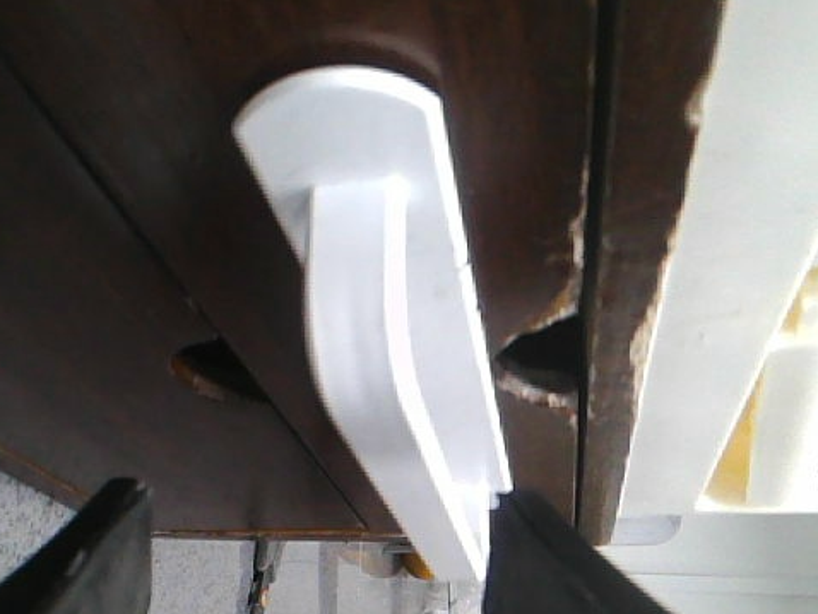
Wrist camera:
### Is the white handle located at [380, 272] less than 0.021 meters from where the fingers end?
no

